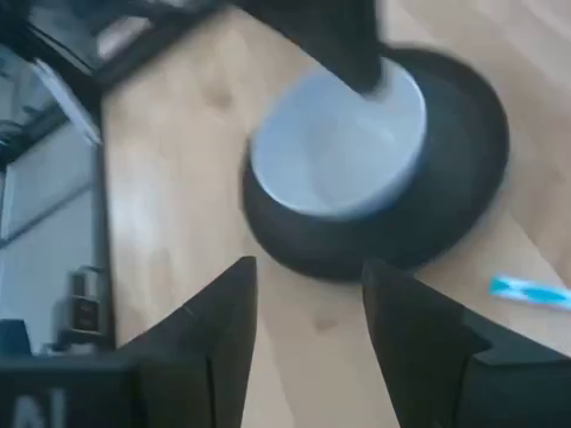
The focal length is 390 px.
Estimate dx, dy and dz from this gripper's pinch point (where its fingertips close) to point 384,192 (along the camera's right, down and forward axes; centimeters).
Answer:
(6.6, -3.5, 18.4)

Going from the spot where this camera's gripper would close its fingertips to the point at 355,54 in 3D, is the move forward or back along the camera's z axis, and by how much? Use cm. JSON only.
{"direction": "forward", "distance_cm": 5.7}

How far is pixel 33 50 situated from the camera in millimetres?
582

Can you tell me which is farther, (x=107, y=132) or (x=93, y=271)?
(x=107, y=132)

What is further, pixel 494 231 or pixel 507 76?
pixel 507 76

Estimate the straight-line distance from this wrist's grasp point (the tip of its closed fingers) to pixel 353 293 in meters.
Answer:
0.242

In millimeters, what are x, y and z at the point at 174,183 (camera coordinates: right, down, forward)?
(-147, -40, 508)

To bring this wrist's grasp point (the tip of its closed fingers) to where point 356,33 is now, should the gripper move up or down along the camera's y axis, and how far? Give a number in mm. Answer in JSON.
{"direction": "up", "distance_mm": 93}

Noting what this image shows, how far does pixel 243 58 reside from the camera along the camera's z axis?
21.61 inches

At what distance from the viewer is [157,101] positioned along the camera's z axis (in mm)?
606

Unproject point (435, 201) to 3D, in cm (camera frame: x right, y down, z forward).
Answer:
(12.9, -1.1, 33.3)

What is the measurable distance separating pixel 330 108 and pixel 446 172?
0.422ft

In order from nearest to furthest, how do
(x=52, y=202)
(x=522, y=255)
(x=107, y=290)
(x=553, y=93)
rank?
(x=522, y=255) → (x=553, y=93) → (x=107, y=290) → (x=52, y=202)

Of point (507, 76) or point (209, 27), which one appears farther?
point (209, 27)

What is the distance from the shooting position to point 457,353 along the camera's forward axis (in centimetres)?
6.3

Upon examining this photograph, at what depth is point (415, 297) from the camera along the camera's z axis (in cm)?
7.9

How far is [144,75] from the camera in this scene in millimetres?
655

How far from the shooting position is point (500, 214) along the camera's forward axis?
311 millimetres

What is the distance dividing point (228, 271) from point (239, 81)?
485 mm

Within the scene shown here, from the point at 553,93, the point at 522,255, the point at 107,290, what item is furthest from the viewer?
the point at 107,290

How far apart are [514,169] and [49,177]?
2.235 ft

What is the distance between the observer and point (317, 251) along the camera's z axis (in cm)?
35.7

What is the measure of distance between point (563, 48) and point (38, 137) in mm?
799

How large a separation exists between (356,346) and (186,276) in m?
0.209

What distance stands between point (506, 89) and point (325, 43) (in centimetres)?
26.3

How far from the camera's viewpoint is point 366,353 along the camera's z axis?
315mm

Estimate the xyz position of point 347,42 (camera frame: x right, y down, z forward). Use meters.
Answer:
(0.026, -0.073, 0.162)
